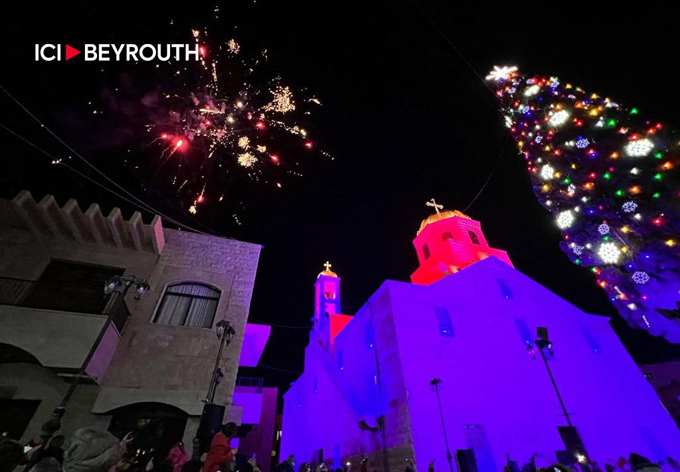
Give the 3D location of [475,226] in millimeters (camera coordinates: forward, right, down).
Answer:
(30141, 13762, -994)

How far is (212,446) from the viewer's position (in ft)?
14.8

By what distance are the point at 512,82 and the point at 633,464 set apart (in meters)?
15.1

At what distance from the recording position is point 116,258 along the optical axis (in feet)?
38.6

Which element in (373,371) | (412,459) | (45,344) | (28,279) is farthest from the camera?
(373,371)

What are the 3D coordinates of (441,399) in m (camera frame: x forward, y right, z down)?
(15.40, 5.26, 8.51)

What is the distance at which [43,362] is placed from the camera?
817cm

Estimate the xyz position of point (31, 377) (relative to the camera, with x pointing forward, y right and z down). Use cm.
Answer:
(891, -928, 426)

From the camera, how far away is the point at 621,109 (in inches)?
432

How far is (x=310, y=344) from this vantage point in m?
35.0

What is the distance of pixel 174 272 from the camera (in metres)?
12.3

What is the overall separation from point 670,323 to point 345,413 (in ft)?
60.8

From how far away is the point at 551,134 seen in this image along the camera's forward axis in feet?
42.2

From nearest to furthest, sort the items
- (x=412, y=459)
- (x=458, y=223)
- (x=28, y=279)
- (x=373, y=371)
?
(x=28, y=279), (x=412, y=459), (x=373, y=371), (x=458, y=223)

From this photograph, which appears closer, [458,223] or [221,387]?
[221,387]

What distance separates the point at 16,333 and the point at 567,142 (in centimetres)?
2005

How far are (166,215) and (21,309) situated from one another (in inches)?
257

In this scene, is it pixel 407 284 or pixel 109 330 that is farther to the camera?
pixel 407 284

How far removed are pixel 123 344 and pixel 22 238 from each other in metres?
5.66

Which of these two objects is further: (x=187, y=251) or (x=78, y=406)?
(x=187, y=251)

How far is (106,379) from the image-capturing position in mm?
9500

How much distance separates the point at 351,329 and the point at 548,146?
19.0m

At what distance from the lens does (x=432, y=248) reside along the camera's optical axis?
96.1 ft
